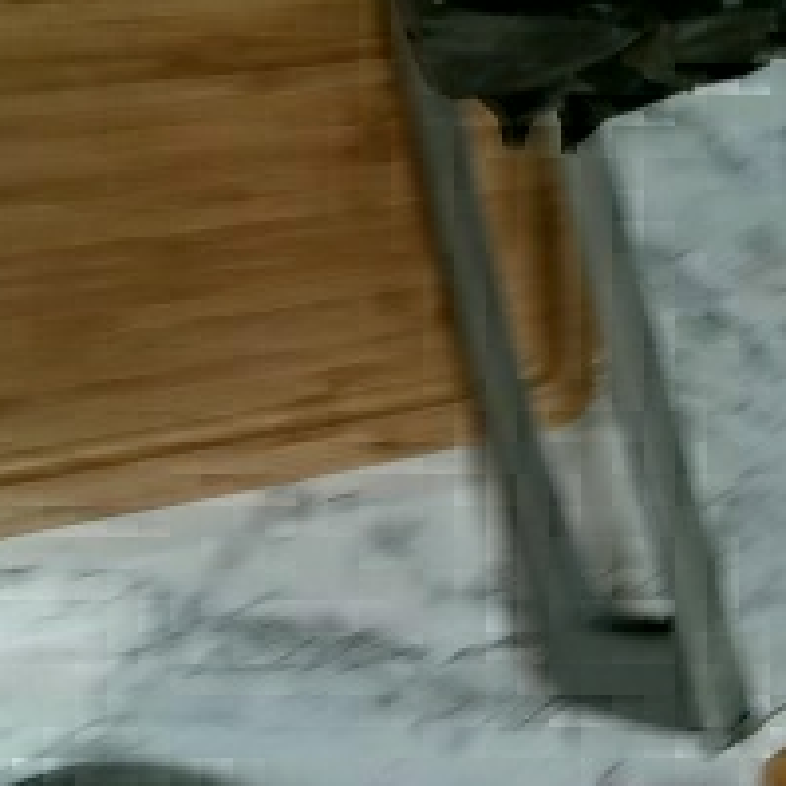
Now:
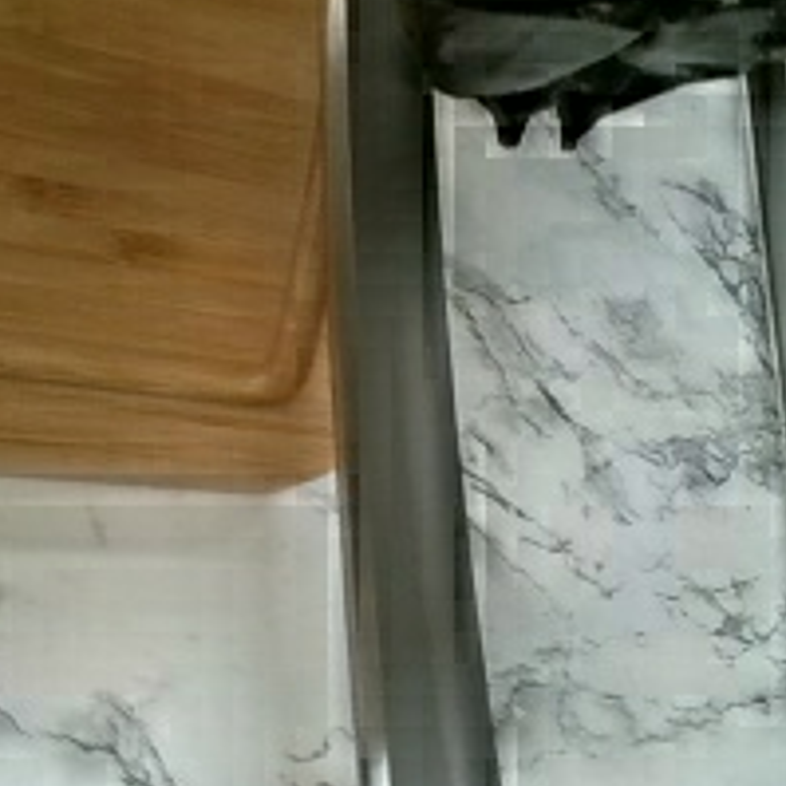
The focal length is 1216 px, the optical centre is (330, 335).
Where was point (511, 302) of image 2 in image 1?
[678, 256]
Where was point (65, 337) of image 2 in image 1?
[424, 379]
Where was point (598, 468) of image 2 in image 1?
[755, 349]
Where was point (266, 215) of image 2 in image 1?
[514, 268]
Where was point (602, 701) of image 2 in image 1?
[784, 496]
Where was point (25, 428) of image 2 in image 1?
[419, 436]
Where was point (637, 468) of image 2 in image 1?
[781, 341]
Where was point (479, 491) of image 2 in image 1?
[678, 388]
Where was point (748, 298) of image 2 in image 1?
out of view
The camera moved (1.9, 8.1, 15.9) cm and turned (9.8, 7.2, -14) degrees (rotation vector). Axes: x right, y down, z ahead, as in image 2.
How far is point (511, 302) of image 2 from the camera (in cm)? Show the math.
Match in image 1: (678, 256)
Lens distortion: small
With the camera's turn undone = (678, 256) rotated by (-9.8, -7.2, 14) degrees = (504, 529)
Shift in y = 529 - 302 = 227 px
Pixels from centre = 529 - 335 = 194 px
Depth = (focal length × move down - pixels from centre × move ahead) / shift = (1216 × 8.1 - 194 × 15.9) / 227 = (9849.6 - 3084.6) / 227 = 6765 / 227 = 29.8 cm
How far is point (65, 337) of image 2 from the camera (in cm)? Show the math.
Match in image 1: (424, 379)
Lens distortion: small
With the camera's turn undone = (424, 379) rotated by (-9.8, -7.2, 14) degrees = (233, 592)
Shift in y = 592 - 337 = 255 px
Pixels from centre = 592 - 335 = 257 px
Depth = (focal length × move down - pixels from centre × move ahead) / shift = (1216 × 8.1 - 257 × 15.9) / 255 = (9849.6 - 4086.3) / 255 = 5763.3 / 255 = 22.6 cm
